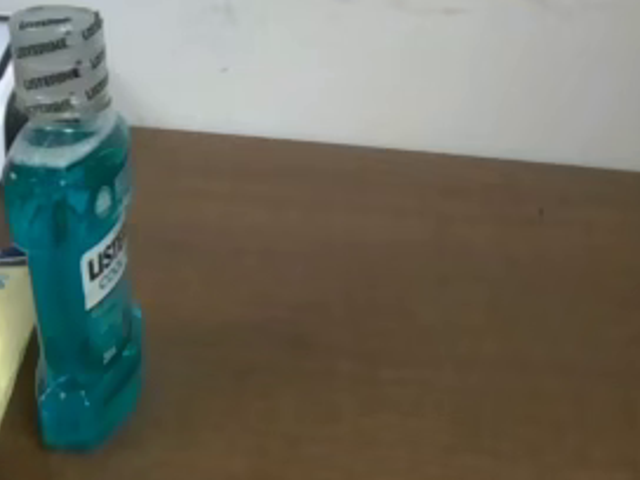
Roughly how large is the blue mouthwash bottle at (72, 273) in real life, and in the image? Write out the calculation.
True size ≈ 17.8 cm
Opposite edges: (58, 4), (82, 449)
Size in the image = √((82 - 58)² + (449 - 4)²) = 446 px
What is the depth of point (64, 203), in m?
0.268
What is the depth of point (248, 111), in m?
0.632
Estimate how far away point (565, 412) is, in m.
0.369
